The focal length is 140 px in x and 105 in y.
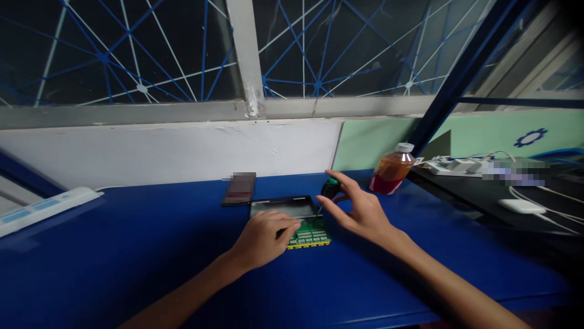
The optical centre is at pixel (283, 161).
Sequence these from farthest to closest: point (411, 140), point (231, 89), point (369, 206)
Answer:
point (411, 140)
point (231, 89)
point (369, 206)

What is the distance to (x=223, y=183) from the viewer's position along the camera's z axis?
38.4cm

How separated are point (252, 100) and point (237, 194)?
13.60 inches

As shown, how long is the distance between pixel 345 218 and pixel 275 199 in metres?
0.191

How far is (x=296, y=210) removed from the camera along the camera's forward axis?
0.349 meters

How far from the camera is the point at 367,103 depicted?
472 mm

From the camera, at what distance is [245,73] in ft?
1.153

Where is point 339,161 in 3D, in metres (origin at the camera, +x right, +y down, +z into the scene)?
(0.194, 0.001, 0.489)

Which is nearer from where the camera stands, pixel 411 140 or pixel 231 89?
pixel 231 89

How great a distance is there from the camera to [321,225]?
11.31 inches

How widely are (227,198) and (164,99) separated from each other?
15.64 inches

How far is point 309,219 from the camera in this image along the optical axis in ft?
1.000

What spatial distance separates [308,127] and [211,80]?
0.303 metres

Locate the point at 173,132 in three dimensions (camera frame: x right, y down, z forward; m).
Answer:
(-0.302, -0.105, 0.381)

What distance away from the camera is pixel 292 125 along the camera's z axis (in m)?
0.394

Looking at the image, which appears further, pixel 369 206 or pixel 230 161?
pixel 230 161

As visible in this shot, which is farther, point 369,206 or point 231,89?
point 231,89

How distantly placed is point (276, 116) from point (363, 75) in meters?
0.306

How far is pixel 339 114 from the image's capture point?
1.573 feet

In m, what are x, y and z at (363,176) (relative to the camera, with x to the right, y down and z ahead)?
(0.280, 0.070, 0.496)

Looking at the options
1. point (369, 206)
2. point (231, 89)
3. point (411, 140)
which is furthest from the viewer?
point (411, 140)

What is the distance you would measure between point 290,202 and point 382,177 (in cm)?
25.1

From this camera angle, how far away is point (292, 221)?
25.3 centimetres
